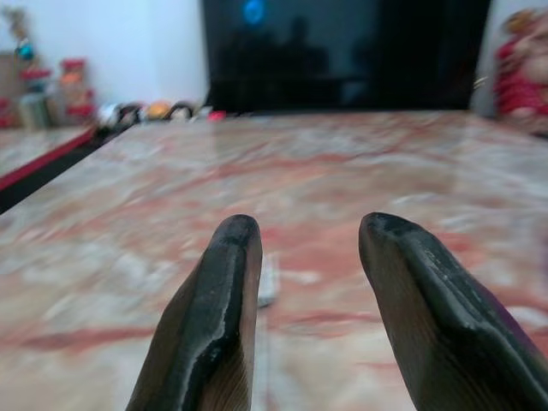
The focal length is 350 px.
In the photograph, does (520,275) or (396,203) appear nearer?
(520,275)

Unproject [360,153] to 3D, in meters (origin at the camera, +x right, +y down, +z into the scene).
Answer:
(0.138, -0.080, 0.562)

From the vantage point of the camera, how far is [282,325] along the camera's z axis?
0.754ft

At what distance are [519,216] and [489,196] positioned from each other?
0.05 m

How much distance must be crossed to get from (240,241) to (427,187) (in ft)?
1.34

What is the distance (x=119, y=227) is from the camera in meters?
0.37

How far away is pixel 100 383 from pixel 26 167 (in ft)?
1.92

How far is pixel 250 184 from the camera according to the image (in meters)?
0.46

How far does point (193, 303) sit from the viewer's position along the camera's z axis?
0.06 metres

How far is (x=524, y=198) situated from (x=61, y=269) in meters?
0.50

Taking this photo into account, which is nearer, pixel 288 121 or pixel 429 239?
pixel 429 239

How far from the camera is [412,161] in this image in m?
0.52

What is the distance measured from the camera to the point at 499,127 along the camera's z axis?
817 mm

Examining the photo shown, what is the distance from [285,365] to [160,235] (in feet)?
0.66

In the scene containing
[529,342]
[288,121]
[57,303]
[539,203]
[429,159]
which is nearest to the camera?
[529,342]

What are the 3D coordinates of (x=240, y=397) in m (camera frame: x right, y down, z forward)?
(-0.007, 0.036, 0.064)

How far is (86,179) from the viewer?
1.716 feet

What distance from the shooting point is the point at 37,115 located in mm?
1153

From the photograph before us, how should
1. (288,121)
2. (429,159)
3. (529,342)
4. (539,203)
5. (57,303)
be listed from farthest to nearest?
(288,121), (429,159), (539,203), (57,303), (529,342)

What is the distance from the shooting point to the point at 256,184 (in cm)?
45.6

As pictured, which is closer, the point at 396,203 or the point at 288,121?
the point at 396,203

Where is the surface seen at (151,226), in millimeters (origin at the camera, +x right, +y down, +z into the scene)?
(-133, 25, 368)

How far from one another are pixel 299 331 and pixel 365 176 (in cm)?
28.7
